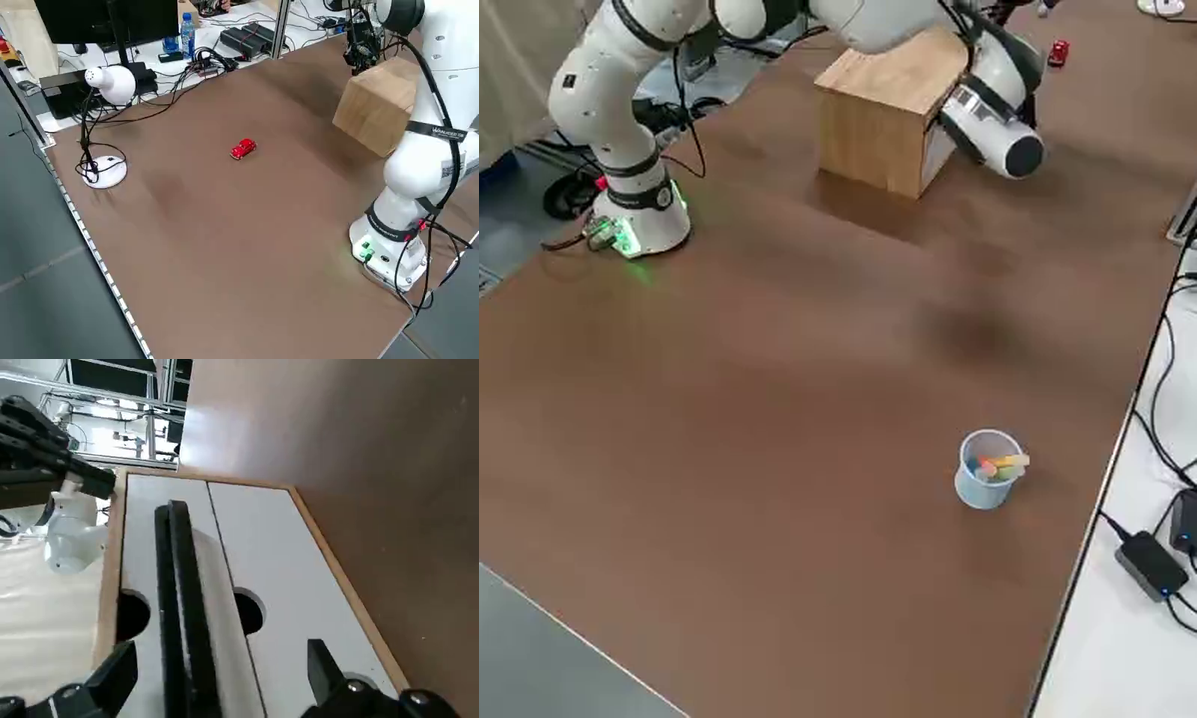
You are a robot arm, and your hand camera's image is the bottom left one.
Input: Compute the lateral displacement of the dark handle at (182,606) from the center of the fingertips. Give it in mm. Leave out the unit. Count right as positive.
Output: -25
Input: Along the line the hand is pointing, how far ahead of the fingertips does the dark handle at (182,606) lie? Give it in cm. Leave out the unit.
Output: 1.0
